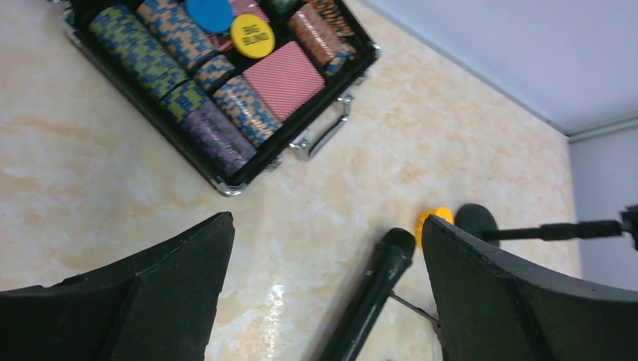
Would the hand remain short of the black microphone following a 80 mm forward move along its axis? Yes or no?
Yes
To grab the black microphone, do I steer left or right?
Right
